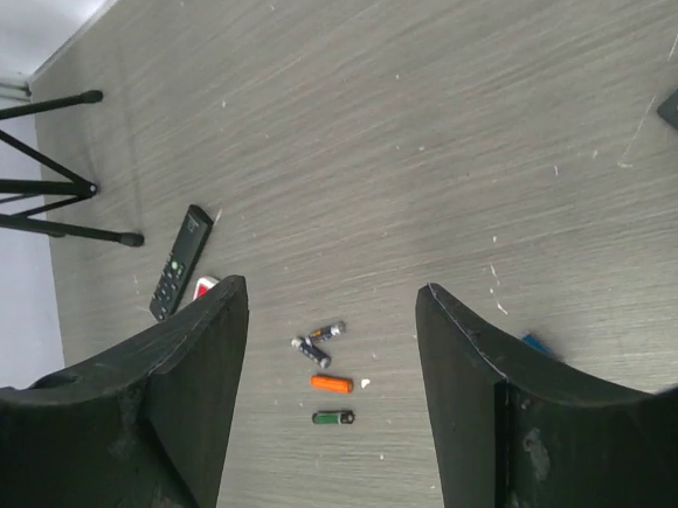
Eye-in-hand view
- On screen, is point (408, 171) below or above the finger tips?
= above
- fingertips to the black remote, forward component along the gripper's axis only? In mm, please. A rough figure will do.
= 273
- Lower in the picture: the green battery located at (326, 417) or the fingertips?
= the green battery located at (326, 417)
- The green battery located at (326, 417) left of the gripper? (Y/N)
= Y
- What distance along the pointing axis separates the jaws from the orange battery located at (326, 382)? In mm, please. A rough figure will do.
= 100
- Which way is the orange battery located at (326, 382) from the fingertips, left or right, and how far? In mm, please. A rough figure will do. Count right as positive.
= -11
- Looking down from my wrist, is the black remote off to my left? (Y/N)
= Y
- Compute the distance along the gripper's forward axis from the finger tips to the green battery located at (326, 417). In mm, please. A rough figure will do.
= 76
